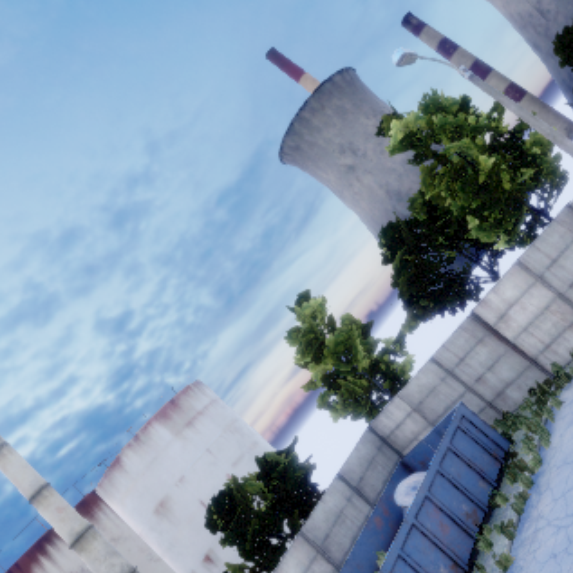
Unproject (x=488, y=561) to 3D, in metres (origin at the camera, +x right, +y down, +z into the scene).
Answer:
(5.54, 7.11, 16.35)

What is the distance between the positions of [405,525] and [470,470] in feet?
10.7

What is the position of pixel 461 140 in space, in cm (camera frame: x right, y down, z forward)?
(636, -532, 1957)

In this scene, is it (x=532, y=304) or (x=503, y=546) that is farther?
(x=532, y=304)

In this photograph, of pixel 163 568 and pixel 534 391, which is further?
pixel 163 568

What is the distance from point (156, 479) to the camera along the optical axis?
56.5m

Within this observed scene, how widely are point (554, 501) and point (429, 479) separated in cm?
395

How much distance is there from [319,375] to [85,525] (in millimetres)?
29570

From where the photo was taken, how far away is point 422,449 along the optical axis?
2246 cm

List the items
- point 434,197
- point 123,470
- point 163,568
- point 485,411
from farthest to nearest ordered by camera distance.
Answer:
point 163,568 > point 123,470 > point 485,411 > point 434,197

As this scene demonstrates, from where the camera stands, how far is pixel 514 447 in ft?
66.1

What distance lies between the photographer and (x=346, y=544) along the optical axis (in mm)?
23814

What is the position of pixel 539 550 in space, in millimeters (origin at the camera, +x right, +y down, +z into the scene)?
(6001, 5977, 14068)

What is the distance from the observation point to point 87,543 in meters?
50.3

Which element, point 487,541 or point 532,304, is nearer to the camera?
point 487,541

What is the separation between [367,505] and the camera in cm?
2512

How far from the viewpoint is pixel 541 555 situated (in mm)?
13831

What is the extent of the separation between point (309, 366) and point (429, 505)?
13263 mm

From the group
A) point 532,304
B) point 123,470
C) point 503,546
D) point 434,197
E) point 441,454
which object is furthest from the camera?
point 123,470

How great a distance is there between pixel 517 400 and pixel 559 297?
16.4ft

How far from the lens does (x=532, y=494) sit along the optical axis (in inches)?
645

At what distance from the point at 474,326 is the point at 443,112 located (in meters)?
8.37

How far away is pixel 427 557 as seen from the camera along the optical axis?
1655 cm
